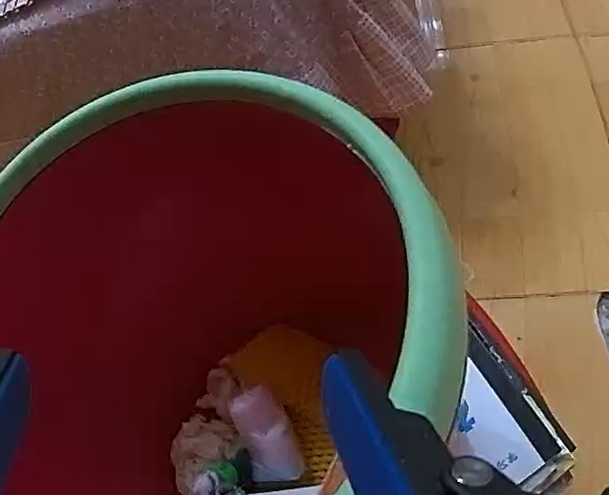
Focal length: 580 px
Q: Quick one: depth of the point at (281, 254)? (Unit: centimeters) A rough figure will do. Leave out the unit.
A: 33
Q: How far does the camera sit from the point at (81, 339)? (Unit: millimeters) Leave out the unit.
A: 318
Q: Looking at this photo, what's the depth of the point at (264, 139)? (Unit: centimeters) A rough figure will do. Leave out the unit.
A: 25
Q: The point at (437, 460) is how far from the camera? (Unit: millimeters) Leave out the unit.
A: 88
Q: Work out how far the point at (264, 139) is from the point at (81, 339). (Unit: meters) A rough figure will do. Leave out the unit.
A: 0.17
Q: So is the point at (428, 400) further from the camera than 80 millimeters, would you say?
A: yes
